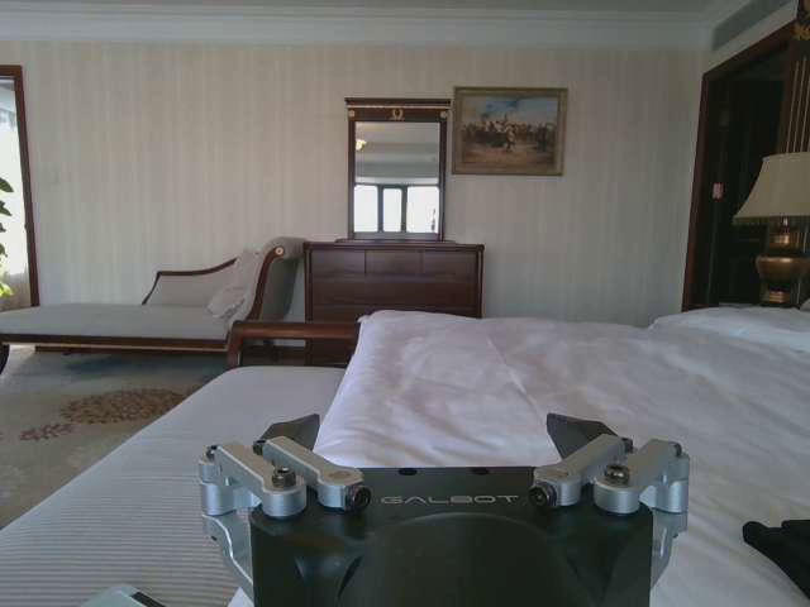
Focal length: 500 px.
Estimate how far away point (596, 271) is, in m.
3.690
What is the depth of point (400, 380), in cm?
92.5
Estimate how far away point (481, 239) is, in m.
3.672
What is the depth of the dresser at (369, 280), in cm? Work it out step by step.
True span ≈ 113.8 cm
Endpoints: (305, 280), (481, 280)
Span in pixels = 481 − 305 = 176 px
Distance = focal length × true span ÷ span in pixels = 500 × 113.8 ÷ 176 = 323.3 cm
